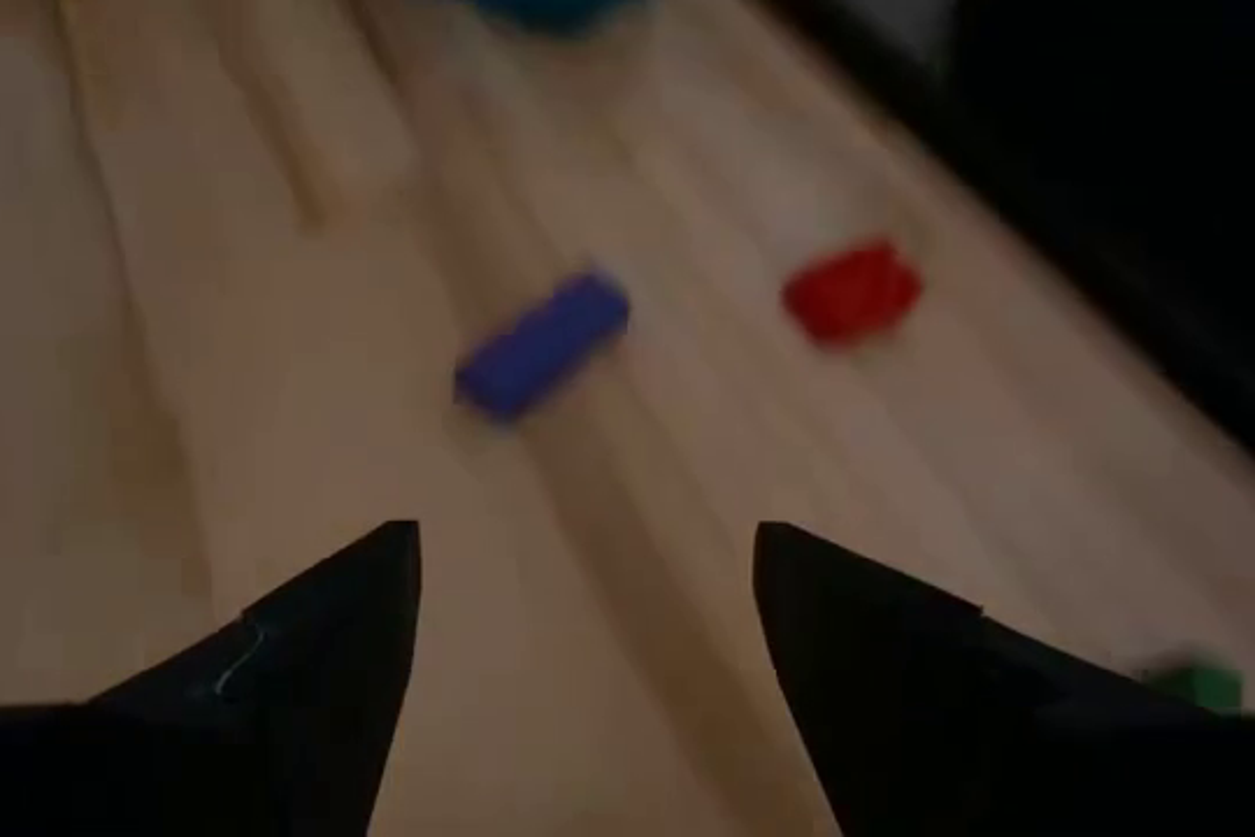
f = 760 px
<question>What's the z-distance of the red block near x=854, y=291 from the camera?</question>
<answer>30.2 cm</answer>
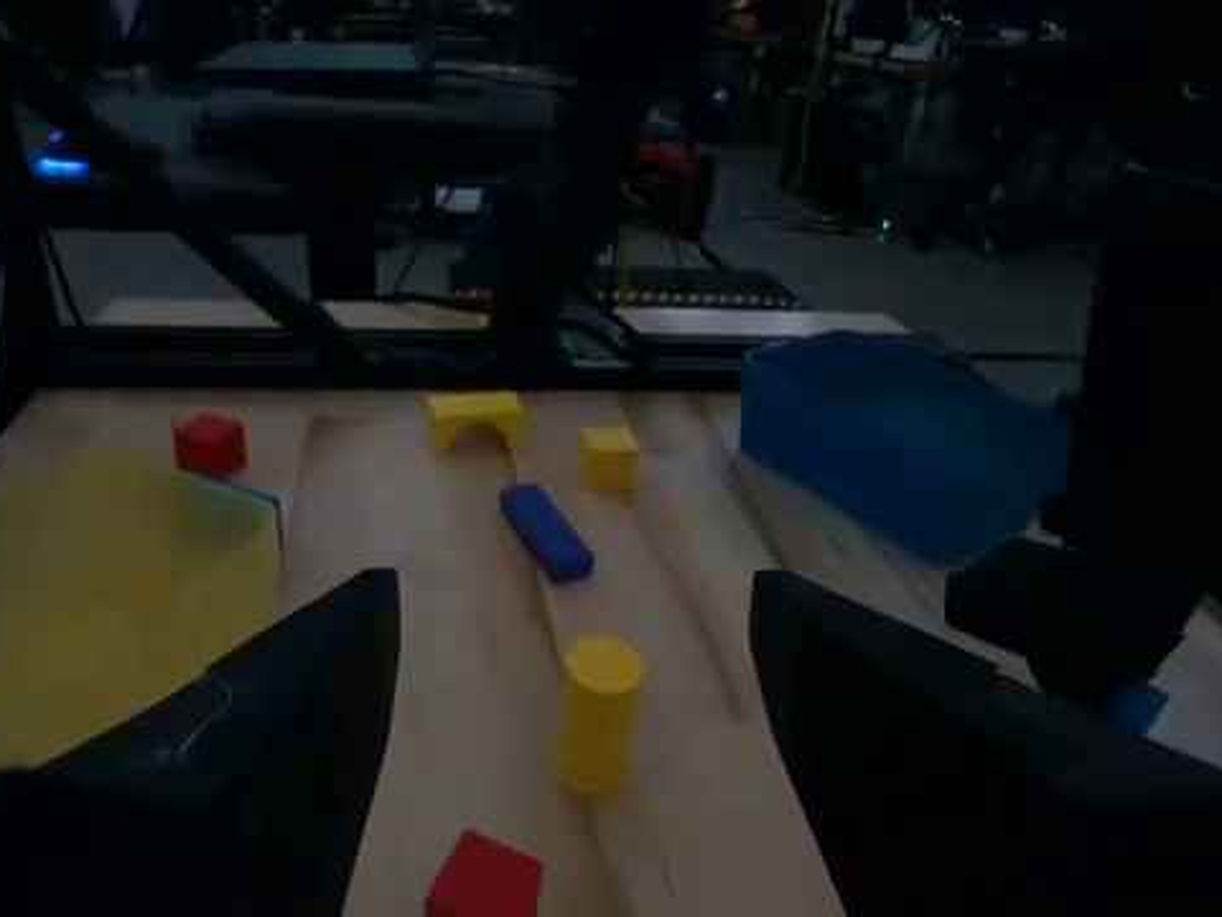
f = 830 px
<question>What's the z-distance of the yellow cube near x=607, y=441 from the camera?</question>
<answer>52.4 cm</answer>
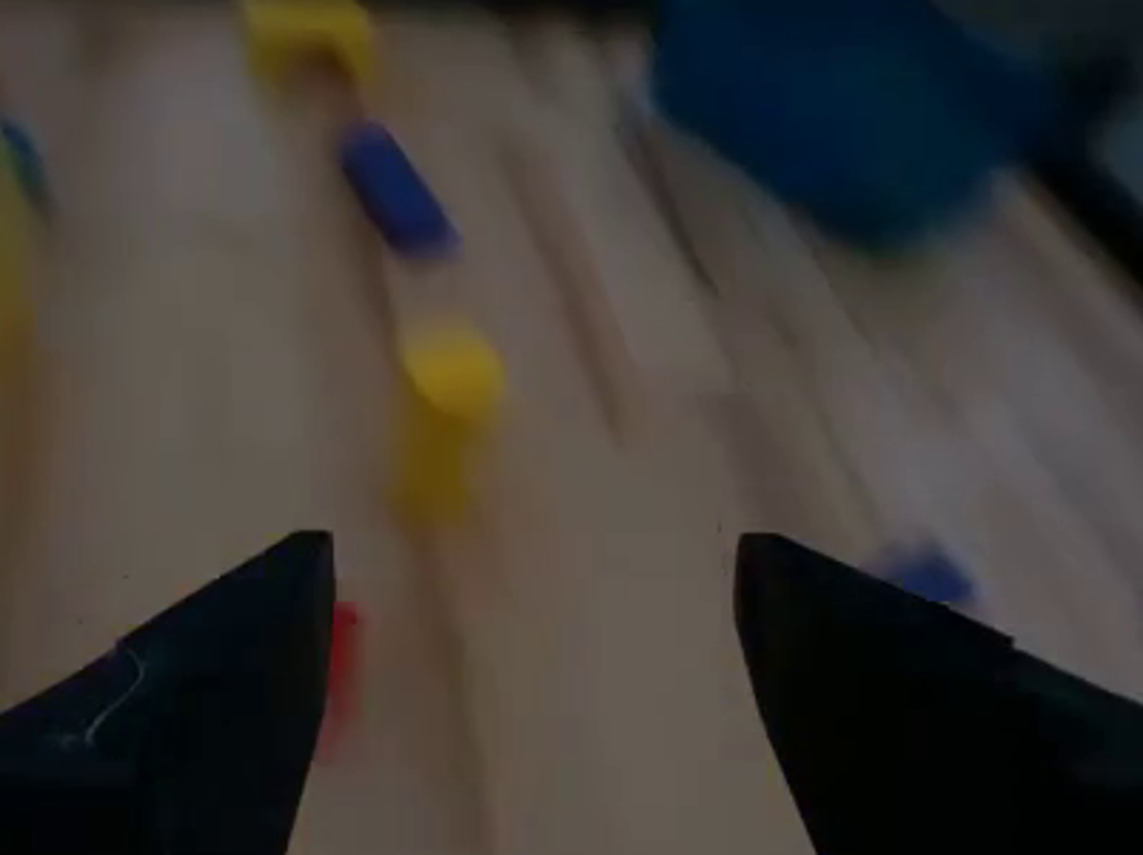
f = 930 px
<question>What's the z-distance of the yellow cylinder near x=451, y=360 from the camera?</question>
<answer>27.2 cm</answer>
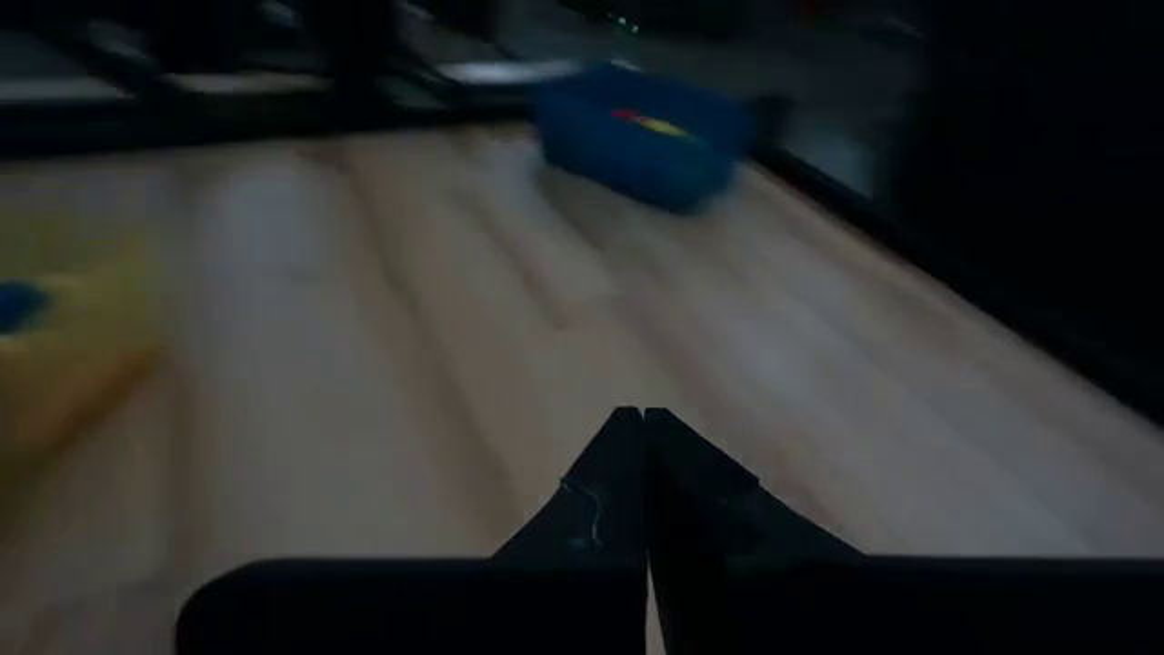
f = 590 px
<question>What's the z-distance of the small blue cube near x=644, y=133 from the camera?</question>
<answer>48.1 cm</answer>
